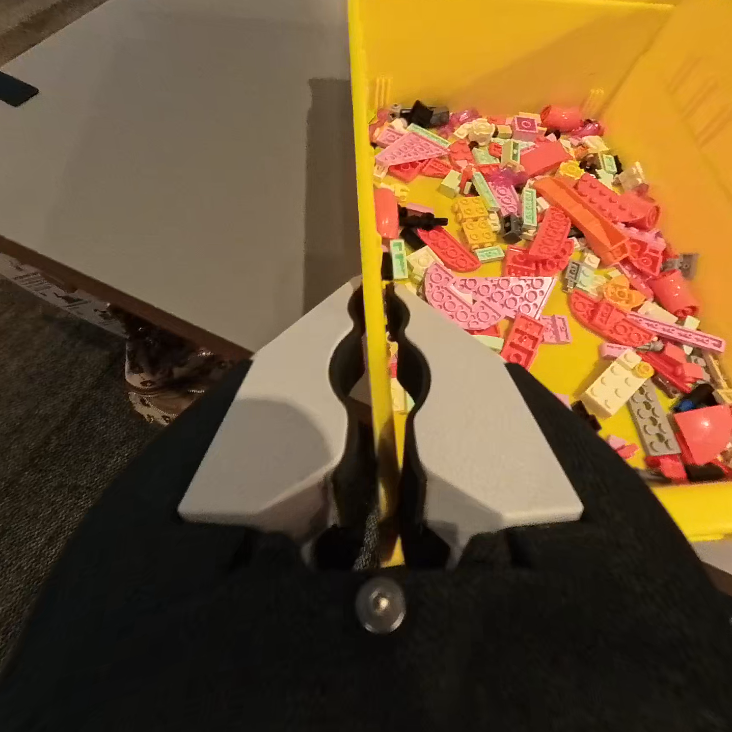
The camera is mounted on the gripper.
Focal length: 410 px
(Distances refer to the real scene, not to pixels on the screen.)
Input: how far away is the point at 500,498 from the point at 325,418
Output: ~3.5 centimetres
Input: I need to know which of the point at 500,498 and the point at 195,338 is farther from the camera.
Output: Farther: the point at 195,338
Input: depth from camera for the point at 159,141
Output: That's 25.8 centimetres.
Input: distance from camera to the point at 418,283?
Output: It's about 22.4 centimetres away.
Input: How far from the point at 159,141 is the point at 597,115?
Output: Best guess: 30.6 centimetres.
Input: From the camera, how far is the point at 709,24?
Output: 19.7 centimetres, roughly.
